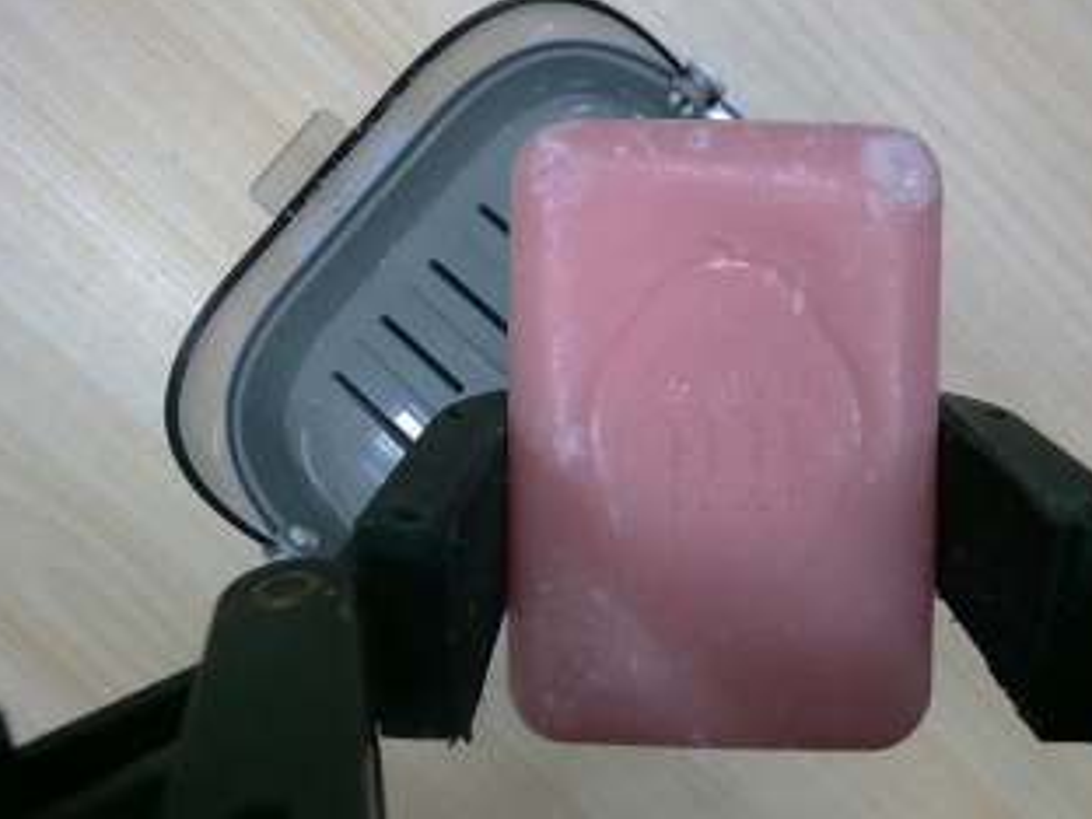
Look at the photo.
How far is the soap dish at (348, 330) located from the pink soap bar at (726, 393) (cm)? 11.4 cm or so.
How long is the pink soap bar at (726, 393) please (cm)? around 7.3 cm
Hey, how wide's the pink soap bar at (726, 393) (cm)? Around 5.0 cm across.
